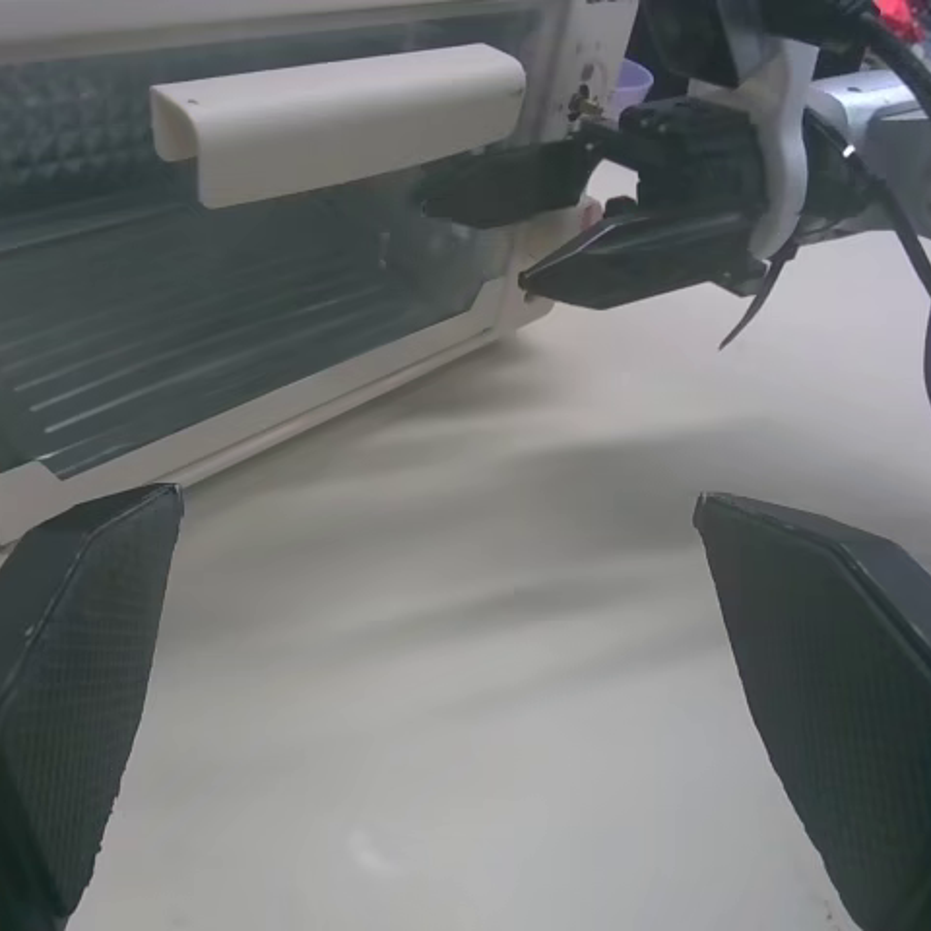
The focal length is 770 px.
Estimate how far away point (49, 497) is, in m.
0.245
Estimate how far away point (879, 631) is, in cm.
6.7
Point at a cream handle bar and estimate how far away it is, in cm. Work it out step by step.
Pixel: (342, 117)
Opposite edges: (333, 63), (349, 180)
Span in the image = sqrt((349 - 333)^2 + (180 - 63)^2) = 118 px
Physical span: about 3.1 cm
Depth = focal length * physical span / span in the image = 770 * 3.1 / 118 = 20.2 cm
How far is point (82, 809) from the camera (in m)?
0.069
